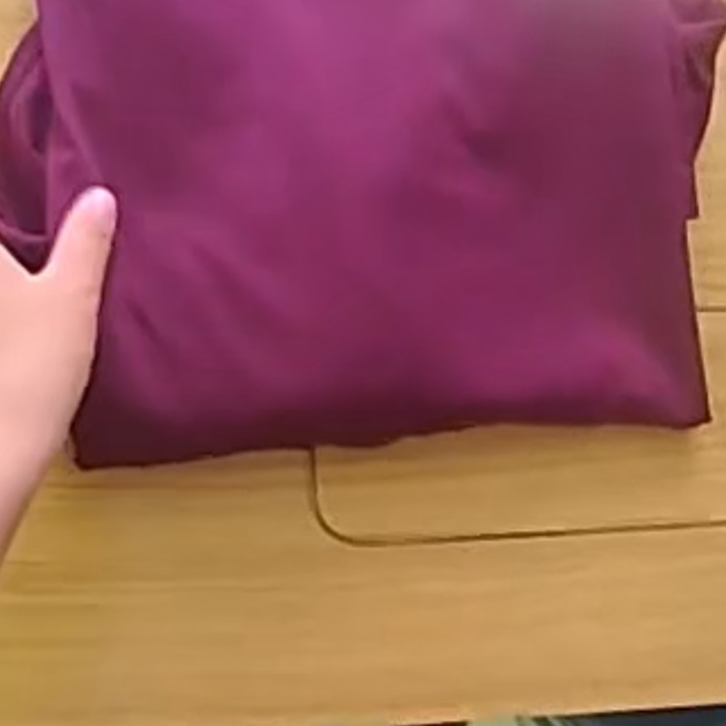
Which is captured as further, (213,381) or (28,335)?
(213,381)

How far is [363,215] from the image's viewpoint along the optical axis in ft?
1.813

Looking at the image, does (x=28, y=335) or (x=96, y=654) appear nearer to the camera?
(x=28, y=335)

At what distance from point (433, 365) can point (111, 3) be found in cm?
20.6

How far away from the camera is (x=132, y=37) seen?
560 mm

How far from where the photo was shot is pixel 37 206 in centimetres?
55.5

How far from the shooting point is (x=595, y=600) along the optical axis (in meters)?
0.581

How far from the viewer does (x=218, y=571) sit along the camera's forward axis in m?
0.584

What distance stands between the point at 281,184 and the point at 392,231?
51mm

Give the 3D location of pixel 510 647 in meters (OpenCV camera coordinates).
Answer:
(0.063, 0.122, 0.583)

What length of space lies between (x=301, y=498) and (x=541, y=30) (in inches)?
8.90

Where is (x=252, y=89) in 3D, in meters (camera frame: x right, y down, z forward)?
(-0.047, -0.116, 0.559)

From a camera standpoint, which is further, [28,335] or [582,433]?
[582,433]

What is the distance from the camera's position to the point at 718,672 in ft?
1.944

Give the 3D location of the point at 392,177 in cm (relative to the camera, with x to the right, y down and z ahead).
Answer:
(1.2, -7.8, 55.3)

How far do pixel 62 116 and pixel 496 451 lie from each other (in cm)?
23.5

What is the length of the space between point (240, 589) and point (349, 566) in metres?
0.048

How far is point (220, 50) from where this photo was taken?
56.2 centimetres

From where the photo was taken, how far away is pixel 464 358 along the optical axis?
55.3cm

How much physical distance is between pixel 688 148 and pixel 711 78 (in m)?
0.036

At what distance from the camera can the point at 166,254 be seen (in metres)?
0.558
